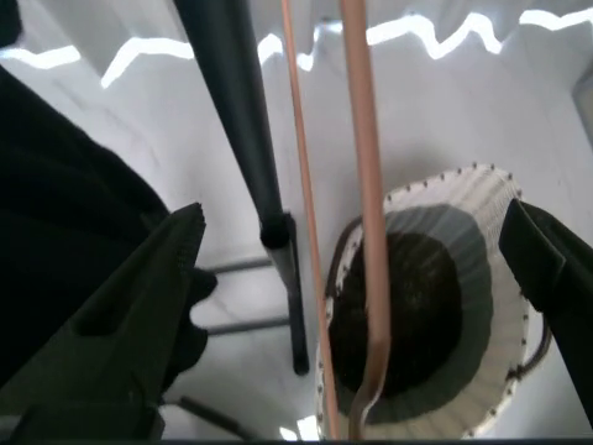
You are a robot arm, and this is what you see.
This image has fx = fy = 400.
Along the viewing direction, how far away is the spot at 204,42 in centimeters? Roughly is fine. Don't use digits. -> thirteen centimetres
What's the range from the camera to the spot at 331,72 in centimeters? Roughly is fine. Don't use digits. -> one hundred twenty-one centimetres
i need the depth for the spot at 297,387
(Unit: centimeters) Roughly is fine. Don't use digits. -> one hundred one centimetres
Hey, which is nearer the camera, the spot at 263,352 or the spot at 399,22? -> the spot at 263,352
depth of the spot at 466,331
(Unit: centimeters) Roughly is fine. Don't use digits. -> eighty-one centimetres
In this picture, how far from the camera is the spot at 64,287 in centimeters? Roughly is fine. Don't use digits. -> thirty-five centimetres
